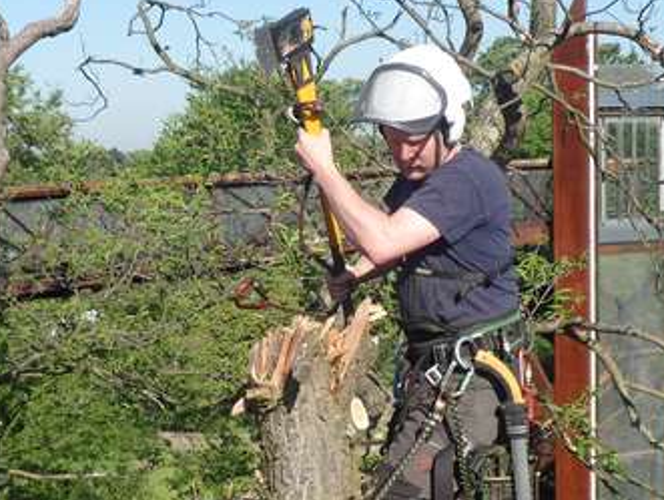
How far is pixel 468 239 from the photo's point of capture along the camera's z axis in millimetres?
3693

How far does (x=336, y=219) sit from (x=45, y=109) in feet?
92.7

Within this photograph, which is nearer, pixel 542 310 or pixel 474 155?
pixel 474 155

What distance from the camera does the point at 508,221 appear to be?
367cm

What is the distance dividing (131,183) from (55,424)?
263cm

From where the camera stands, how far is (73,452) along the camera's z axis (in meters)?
12.0

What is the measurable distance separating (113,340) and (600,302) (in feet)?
18.3

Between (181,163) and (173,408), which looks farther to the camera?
(181,163)

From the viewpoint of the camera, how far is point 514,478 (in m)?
3.96

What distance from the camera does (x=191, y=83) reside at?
6851mm

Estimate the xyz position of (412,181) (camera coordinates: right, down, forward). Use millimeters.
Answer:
(249, -210, 3794)

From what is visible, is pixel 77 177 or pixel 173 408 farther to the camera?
pixel 77 177

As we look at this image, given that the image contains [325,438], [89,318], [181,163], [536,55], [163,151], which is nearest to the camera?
[325,438]

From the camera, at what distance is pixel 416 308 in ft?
12.4

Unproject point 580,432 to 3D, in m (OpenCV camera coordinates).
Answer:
(1.36, 1.00, 6.61)

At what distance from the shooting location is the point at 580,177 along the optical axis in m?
12.2

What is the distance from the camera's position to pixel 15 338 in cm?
1072

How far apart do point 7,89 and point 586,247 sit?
651 centimetres

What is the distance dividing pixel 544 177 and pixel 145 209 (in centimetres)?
1072

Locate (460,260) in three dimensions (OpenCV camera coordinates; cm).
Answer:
(39, 3, 372)

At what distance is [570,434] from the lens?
6.45 metres

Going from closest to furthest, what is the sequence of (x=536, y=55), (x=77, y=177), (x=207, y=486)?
(x=536, y=55), (x=207, y=486), (x=77, y=177)

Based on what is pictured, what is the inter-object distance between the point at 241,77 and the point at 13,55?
4.73ft
